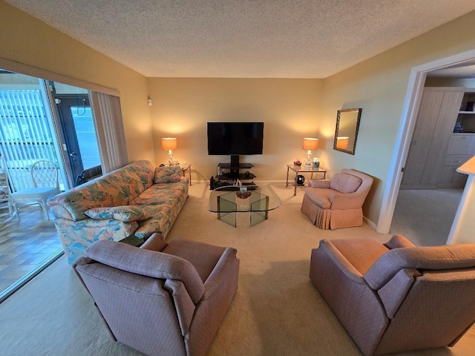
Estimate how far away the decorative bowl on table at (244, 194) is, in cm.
315.6
